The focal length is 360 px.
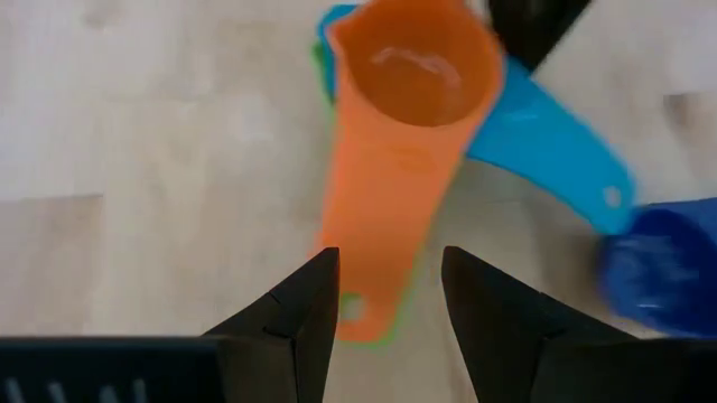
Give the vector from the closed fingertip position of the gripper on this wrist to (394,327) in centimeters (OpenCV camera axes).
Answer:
(0.3, 3.0, 3.7)

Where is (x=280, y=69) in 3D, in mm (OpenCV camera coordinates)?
(-40, -67, 179)

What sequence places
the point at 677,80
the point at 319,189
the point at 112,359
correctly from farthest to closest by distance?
the point at 677,80, the point at 319,189, the point at 112,359

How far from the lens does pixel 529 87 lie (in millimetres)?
133

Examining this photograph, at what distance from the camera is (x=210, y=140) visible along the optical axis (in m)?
0.16

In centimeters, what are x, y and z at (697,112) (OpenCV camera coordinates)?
(18.0, -4.9, 19.2)

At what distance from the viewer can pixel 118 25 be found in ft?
0.59

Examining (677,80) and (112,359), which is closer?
(112,359)

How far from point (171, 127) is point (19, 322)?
9.5cm

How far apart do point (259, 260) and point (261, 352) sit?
0.357ft

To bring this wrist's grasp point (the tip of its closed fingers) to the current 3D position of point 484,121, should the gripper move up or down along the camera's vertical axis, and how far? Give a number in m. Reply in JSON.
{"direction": "up", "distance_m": 0.048}

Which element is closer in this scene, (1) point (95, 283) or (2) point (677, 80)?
(1) point (95, 283)

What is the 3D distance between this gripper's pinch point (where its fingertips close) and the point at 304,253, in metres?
0.06

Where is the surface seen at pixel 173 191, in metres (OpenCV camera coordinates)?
(-0.081, -0.005, 0.156)

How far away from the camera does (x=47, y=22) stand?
0.578 feet

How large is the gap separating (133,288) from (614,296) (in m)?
0.18

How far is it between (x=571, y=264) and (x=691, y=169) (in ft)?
0.29

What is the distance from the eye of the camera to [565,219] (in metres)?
0.17

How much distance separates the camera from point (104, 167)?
15.7 cm

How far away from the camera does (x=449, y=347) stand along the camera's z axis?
0.15 meters

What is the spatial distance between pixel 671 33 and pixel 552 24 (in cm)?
13.8

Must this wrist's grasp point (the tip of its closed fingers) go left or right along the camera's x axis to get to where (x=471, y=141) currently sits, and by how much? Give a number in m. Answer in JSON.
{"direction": "right", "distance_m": 0.028}

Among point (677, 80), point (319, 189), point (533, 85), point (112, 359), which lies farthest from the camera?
point (677, 80)

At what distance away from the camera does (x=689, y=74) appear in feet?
0.66

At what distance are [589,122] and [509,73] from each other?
0.264 feet

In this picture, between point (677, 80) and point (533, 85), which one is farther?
point (677, 80)

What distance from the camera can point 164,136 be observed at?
0.535ft
